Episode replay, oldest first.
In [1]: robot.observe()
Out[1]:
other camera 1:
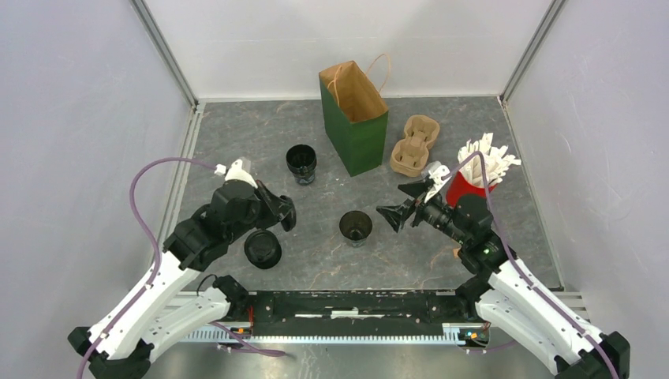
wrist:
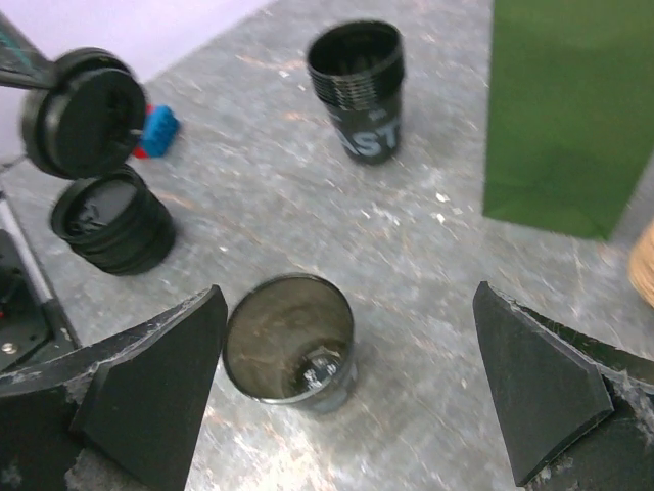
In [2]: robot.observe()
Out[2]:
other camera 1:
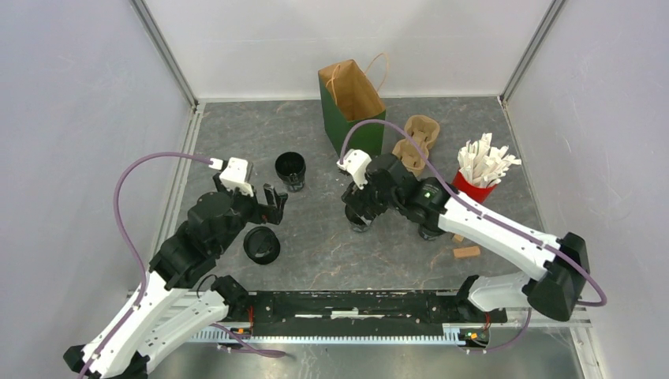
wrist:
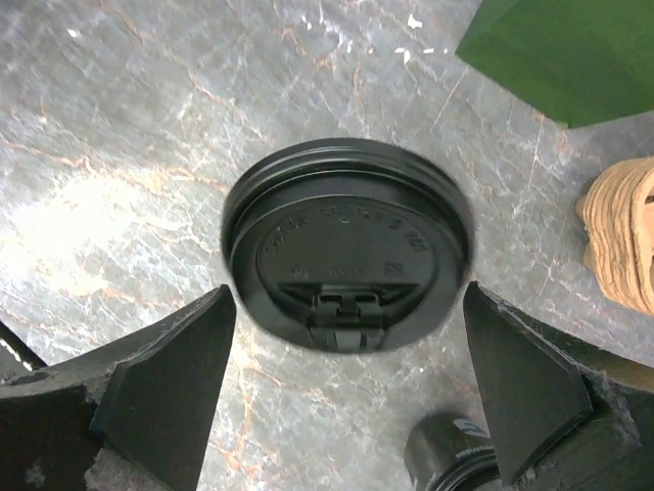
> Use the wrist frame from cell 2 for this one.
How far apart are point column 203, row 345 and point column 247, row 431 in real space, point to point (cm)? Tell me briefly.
Just about 23.9 centimeters.
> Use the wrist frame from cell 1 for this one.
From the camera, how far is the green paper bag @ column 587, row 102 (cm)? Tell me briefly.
Depth: 26.7 centimeters.
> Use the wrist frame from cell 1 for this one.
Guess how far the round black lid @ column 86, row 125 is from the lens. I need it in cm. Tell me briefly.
Somewhere near 28.1 centimeters.
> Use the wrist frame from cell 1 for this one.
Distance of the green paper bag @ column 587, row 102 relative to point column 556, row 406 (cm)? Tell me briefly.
Roughly 24.7 centimeters in a straight line.
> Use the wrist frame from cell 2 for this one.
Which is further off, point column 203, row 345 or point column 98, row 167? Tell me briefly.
My answer is point column 98, row 167.
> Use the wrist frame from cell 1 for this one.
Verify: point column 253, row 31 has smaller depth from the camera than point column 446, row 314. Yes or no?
no
